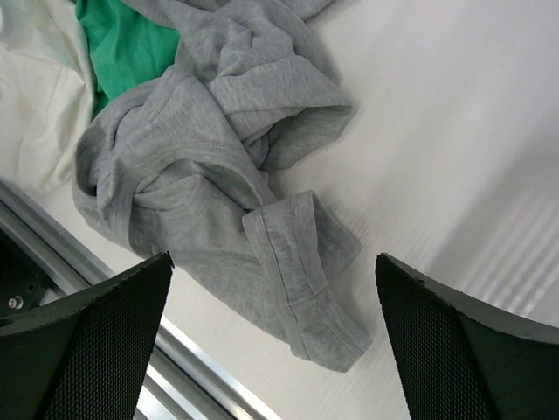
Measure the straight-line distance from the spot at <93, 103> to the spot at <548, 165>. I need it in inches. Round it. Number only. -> 15
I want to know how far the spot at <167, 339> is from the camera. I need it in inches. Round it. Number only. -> 12
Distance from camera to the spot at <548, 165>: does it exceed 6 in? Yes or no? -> yes
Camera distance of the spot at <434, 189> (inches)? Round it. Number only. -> 10
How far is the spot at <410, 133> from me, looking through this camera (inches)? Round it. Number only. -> 10
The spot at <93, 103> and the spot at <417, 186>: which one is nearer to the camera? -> spot at <417, 186>
